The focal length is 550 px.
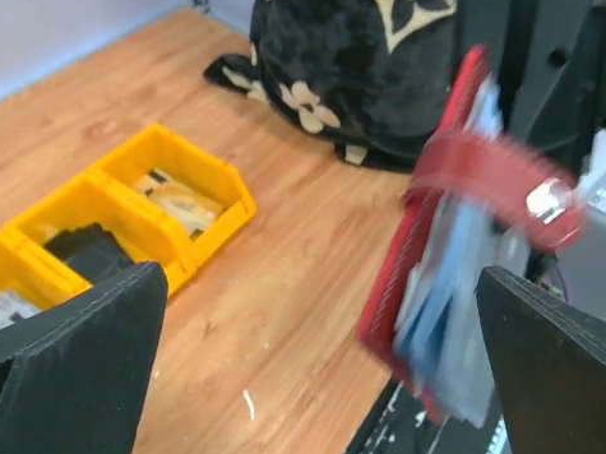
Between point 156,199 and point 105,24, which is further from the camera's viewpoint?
point 105,24

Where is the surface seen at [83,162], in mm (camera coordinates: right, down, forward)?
(-310, -92, 784)

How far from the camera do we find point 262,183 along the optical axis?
808 mm

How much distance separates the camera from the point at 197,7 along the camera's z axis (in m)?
1.11

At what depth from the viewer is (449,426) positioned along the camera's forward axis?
61.7 cm

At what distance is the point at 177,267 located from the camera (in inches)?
25.57

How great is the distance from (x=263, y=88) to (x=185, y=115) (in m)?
0.13

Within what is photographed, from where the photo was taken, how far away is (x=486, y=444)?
611 millimetres

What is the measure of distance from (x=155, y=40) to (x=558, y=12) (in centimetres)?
88.9

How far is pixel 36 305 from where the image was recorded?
62.6cm

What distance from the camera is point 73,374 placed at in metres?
0.10

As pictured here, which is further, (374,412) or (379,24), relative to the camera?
(379,24)

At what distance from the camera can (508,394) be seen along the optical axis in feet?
0.40

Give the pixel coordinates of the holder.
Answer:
[417, 260]

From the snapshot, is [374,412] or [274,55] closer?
[374,412]

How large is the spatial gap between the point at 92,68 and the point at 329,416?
67.9 centimetres

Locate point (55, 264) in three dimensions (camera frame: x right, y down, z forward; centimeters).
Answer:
(-26.0, 3.9, 58.8)

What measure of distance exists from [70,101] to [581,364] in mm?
898
